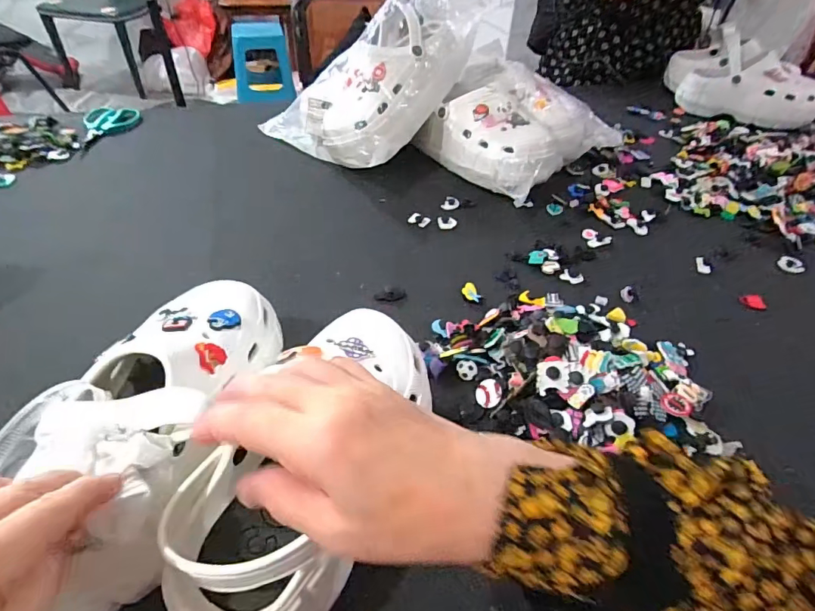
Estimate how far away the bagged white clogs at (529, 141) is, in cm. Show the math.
Edges: (479, 58), (614, 147)
Physical size ≈ 25.2 cm
Apparent size = √((614 - 479)² + (147 - 58)²) = 162 px
Focal length ≈ 470 px
Distance = focal length · physical size / apparent size = 470 · 25.2 / 162 = 73.1 cm
